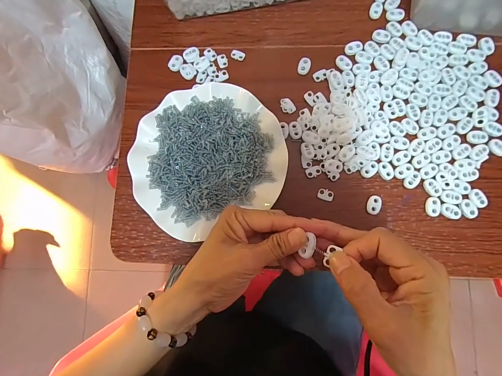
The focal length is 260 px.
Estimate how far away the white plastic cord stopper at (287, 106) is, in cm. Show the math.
Opposite edges: (280, 106), (295, 106)
True span ≈ 2.0 cm
Span in pixels = 295 − 280 = 15 px
Distance from the camera = focal length × true span / span in pixels = 260 × 2.0 / 15 = 34.7 cm
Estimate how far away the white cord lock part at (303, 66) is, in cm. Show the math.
Opposite edges: (304, 57), (304, 75)
True span ≈ 2.4 cm
Span in pixels = 75 − 57 = 18 px
Distance from the camera = focal length × true span / span in pixels = 260 × 2.4 / 18 = 34.7 cm
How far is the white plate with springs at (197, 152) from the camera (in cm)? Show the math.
Opposite edges: (127, 161), (287, 161)
True span ≈ 19.9 cm
Span in pixels = 287 − 127 = 160 px
Distance from the camera = focal length × true span / span in pixels = 260 × 19.9 / 160 = 32.3 cm
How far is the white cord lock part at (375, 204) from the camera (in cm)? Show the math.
Opposite edges: (373, 195), (373, 215)
True span ≈ 2.4 cm
Span in pixels = 215 − 195 = 20 px
Distance from the camera = focal length × true span / span in pixels = 260 × 2.4 / 20 = 31.2 cm
